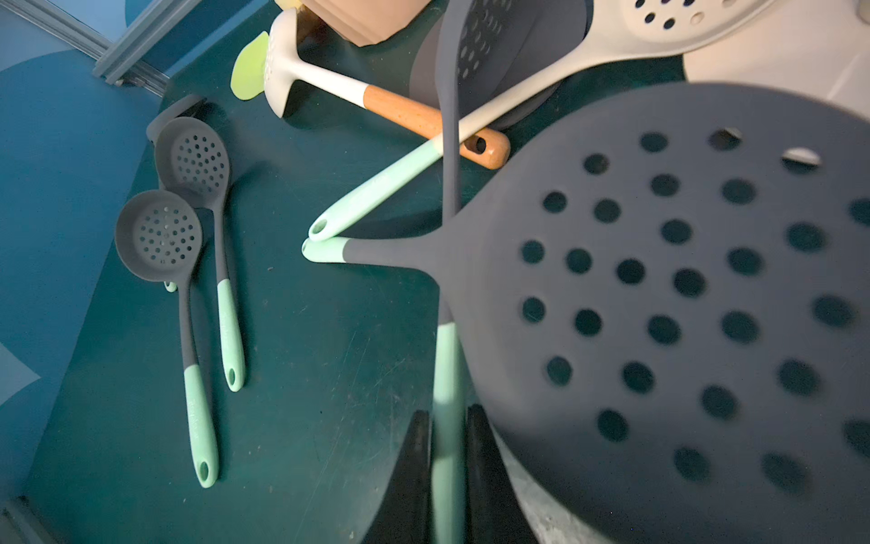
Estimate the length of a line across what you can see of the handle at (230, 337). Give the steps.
Physical size ≈ 10.6 cm
Opposite edges: (223, 279), (237, 391)
Size in the image = sqrt((237 - 223)^2 + (391 - 279)^2) = 113 px
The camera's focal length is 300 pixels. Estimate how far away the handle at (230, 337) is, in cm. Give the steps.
Depth = focal length * physical size / size in the image = 300 * 10.6 / 113 = 28.1 cm
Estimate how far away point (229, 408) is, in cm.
27.7
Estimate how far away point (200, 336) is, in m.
0.330
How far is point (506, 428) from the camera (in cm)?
7.5
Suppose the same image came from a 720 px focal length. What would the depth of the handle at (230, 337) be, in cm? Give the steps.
Depth = focal length * physical size / size in the image = 720 * 10.6 / 113 = 67.5 cm
